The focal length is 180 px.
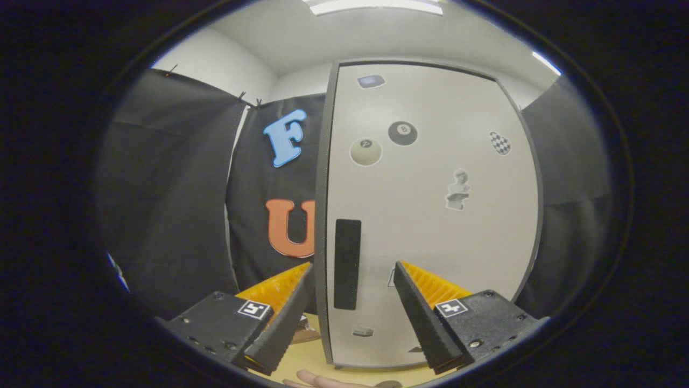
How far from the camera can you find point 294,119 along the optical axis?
0.879 metres

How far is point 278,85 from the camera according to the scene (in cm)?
148.8

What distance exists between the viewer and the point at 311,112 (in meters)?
0.870

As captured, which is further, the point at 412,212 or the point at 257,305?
the point at 412,212

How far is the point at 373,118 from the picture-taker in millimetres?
242

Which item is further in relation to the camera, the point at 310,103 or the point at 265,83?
the point at 265,83

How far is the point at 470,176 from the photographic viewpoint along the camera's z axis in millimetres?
206

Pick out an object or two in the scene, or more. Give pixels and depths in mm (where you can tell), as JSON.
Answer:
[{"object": "cue ball", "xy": [365, 151], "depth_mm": 240}, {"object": "small square black-and-white marker", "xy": [254, 309], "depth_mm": 63}, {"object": "shoe cabinet", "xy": [430, 216], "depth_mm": 214}, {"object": "table", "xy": [307, 358]}, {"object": "dark vertical handle strip", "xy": [346, 263]}]

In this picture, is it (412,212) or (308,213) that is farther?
(308,213)

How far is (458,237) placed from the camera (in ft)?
0.668

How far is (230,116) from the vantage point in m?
0.764

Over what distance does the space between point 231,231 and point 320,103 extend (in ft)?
3.286

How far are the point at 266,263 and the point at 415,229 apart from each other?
0.873 m

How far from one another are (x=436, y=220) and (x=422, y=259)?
6.3 centimetres

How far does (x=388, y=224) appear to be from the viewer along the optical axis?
0.224 m

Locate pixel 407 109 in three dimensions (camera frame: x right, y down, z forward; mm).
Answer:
(91, -166, 232)

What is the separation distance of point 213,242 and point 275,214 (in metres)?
0.412

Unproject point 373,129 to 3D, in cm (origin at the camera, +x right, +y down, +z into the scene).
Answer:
(3.5, -12.1, 24.0)
